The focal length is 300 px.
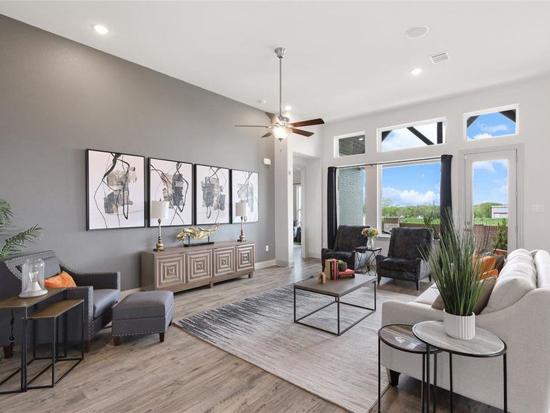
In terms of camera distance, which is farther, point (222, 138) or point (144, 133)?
point (222, 138)

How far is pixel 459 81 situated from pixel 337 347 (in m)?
4.77

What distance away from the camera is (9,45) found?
3383 mm

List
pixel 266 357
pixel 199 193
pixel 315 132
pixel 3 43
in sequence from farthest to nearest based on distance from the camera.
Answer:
pixel 315 132
pixel 199 193
pixel 3 43
pixel 266 357

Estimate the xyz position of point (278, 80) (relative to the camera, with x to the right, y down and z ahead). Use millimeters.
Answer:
(53, -2096, 5027)

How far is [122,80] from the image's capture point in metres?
4.36

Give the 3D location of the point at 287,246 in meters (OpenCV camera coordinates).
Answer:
(0.28, 0.88, 6.60)

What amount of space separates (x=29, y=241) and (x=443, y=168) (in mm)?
6561

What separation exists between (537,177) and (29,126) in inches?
290

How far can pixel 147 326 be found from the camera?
9.58ft

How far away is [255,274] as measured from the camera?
591cm

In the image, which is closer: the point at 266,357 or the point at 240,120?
the point at 266,357

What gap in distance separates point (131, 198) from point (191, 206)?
1.01m

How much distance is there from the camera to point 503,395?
5.51ft

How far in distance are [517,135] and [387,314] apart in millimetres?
4892

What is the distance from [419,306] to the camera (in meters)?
2.09

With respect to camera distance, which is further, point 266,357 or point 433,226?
point 433,226

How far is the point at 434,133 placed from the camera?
6.10 m

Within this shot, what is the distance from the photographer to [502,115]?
5.37m

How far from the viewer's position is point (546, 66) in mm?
4490

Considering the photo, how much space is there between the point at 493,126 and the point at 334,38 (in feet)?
12.2

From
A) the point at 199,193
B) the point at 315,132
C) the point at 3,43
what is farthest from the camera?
the point at 315,132

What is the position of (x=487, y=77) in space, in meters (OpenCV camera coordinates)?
(3.45, -2.09, 4.85)
